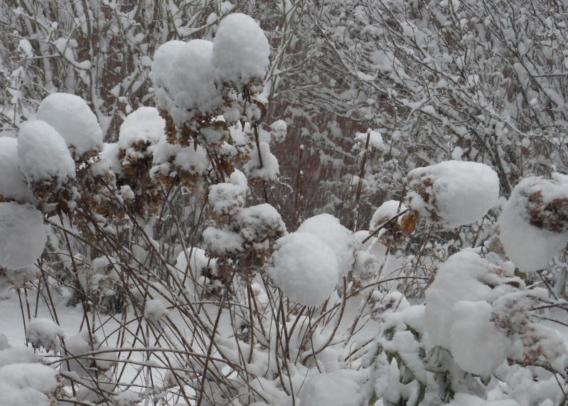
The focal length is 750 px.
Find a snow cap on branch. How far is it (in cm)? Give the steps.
Pixel: (72, 122)
Opposite edges: (47, 96), (99, 151)
Apparent size = √((99 − 47)² + (151 − 96)²) = 76 px
Real size ≈ 15.1 cm
Depth = focal length × real size / apparent size = 750 × 15.1 / 76 = 149.0 cm
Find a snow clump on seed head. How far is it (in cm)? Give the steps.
Pixel: (453, 192)
Opposite edges: (406, 195), (498, 189)
Apparent size = √((498 − 406)² + (195 − 189)²) = 92 px
Real size ≈ 17.3 cm
Depth = focal length × real size / apparent size = 750 × 17.3 / 92 = 141.0 cm
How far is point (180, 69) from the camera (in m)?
1.461
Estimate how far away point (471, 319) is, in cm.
120.5
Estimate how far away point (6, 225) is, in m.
1.399
